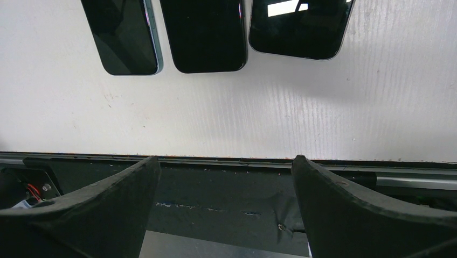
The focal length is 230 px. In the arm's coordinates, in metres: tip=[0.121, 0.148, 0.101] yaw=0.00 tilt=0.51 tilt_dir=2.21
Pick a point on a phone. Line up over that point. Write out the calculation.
Phone: pixel (203, 21)
Where the gripper would land: (256, 109)
Gap right in the picture ≈ -0.048 m
Gap up in the picture ≈ 0.077 m
Picture right, in the arm's axes = (cos(yaw), sin(yaw)) = (cos(0.00), sin(0.00)) = (1.000, 0.000)
Picture up, in the arm's axes = (-sin(yaw), cos(yaw)) = (0.000, 1.000)
Move = gap right × picture right + gap up × picture up = -0.048 × (1.000, 0.000) + 0.077 × (0.000, 1.000) = (-0.048, 0.077) m
Target = tip + move = (0.121, 0.148) + (-0.048, 0.077) = (0.073, 0.225) m
Distance to move = √((-0.048)² + 0.077²) = 0.091 m
Lined up already (within 0.02 m)? 0.091 ≥ 0.02, so no
